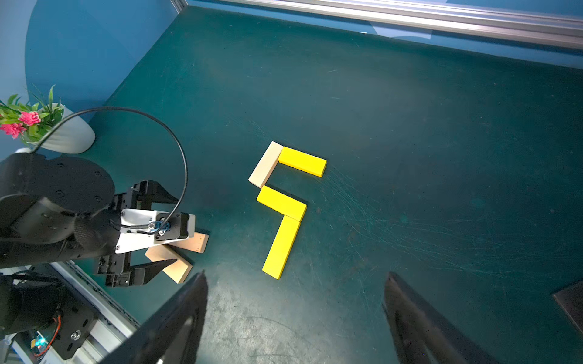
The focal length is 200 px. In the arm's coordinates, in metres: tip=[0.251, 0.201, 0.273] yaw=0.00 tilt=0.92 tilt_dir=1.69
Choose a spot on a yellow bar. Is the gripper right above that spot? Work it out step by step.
Yellow bar: pixel (288, 206)
Where the gripper would land: (316, 283)
Gap right in the image ≈ -0.044 m
Gap up in the image ≈ 0.116 m
Image right, in the arm's axes = (cos(yaw), sin(yaw)) = (cos(0.00), sin(0.00)) = (1.000, 0.000)
Image up, in the arm's axes = (-sin(yaw), cos(yaw)) = (0.000, 1.000)
Move = gap right × image right + gap up × image up = -0.044 × (1.000, 0.000) + 0.116 × (0.000, 1.000) = (-0.044, 0.116) m
Target = tip + move = (0.251, 0.201) + (-0.044, 0.116) = (0.207, 0.317) m
Distance to move = √((-0.044)² + 0.116²) = 0.124 m
Lined up (within 0.02 m)? 0.124 ≥ 0.02, so no
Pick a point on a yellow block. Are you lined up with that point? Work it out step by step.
Yellow block: pixel (280, 249)
Where the gripper would land: (316, 283)
Gap right in the image ≈ -0.059 m
Gap up in the image ≈ 0.048 m
Image right, in the arm's axes = (cos(yaw), sin(yaw)) = (cos(0.00), sin(0.00)) = (1.000, 0.000)
Image up, in the arm's axes = (-sin(yaw), cos(yaw)) = (0.000, 1.000)
Move = gap right × image right + gap up × image up = -0.059 × (1.000, 0.000) + 0.048 × (0.000, 1.000) = (-0.059, 0.048) m
Target = tip + move = (0.251, 0.201) + (-0.059, 0.048) = (0.192, 0.249) m
Distance to move = √((-0.059)² + 0.048²) = 0.076 m
Lined up (within 0.02 m)? 0.076 ≥ 0.02, so no
